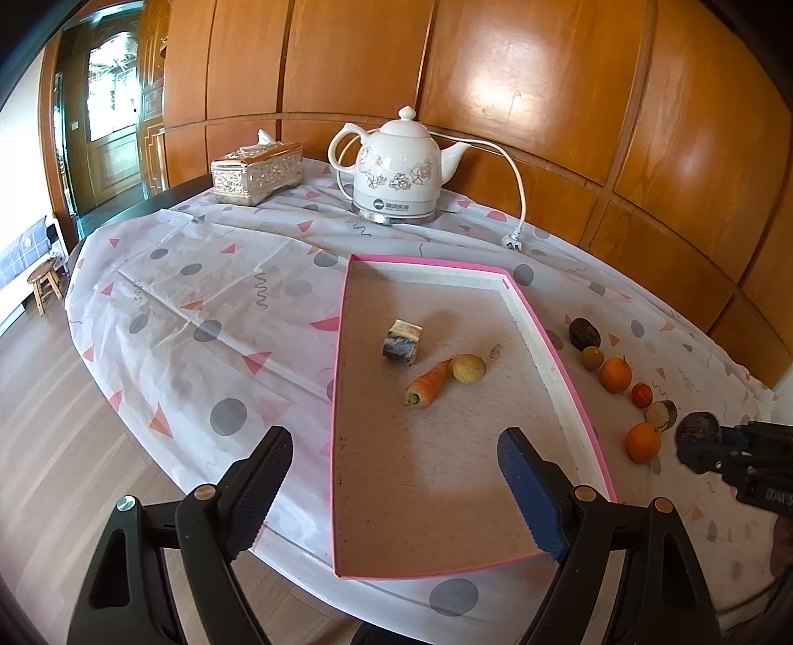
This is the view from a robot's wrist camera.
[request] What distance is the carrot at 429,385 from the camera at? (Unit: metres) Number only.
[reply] 0.218
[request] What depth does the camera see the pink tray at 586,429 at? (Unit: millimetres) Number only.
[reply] 197
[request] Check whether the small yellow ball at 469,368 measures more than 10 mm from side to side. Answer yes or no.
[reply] yes
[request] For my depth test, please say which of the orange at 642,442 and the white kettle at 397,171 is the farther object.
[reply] white kettle
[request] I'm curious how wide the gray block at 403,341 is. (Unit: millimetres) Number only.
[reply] 25
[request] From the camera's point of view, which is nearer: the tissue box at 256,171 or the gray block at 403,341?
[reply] gray block
